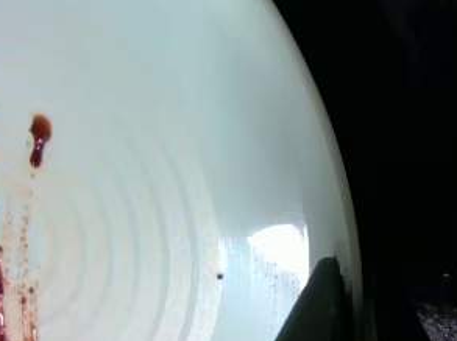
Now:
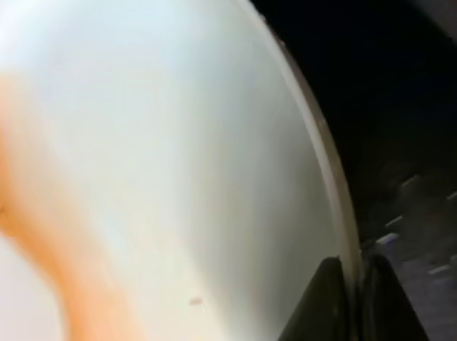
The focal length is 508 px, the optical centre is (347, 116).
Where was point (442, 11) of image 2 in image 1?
out of view
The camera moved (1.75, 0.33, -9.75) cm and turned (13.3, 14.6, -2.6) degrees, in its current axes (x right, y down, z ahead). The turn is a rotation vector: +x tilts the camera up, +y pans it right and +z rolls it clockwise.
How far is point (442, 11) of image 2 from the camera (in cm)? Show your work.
In image 1: out of view, so can't triangulate
Depth by eye ≈ 19.5 cm
